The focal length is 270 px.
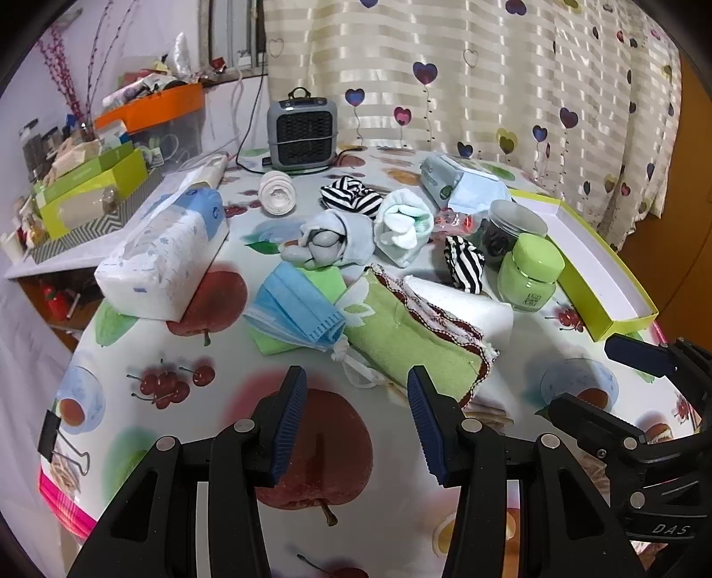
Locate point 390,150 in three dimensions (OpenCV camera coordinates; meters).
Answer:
(0.079, -0.348, 0.559)

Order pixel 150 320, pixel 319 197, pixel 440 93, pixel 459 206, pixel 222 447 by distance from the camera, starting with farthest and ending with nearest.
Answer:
1. pixel 440 93
2. pixel 319 197
3. pixel 459 206
4. pixel 150 320
5. pixel 222 447

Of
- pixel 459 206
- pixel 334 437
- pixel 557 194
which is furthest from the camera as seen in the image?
pixel 557 194

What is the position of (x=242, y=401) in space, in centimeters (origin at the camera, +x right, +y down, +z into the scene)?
(-7.5, 6.6, 16.3)

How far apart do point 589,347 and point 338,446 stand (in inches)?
10.01

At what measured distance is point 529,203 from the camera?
38.1cm

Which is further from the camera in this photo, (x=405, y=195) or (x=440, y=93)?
(x=440, y=93)

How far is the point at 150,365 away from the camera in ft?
0.567

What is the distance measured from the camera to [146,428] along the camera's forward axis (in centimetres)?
13.8

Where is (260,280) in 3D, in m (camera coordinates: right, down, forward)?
(-0.087, -0.020, 0.243)

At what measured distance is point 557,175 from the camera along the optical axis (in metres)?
0.623

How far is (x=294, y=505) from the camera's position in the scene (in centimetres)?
12.1

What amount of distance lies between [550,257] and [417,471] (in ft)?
0.655

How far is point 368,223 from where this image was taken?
0.252 m

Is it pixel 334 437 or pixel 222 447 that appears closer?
pixel 222 447

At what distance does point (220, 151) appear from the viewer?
59.7 cm

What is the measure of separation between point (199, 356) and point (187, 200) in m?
0.153

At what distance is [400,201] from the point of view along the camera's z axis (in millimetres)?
233

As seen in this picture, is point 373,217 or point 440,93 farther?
point 440,93

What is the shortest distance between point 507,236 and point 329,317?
0.195 meters

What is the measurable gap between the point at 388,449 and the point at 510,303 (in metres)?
0.171

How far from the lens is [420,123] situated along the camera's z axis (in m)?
0.571
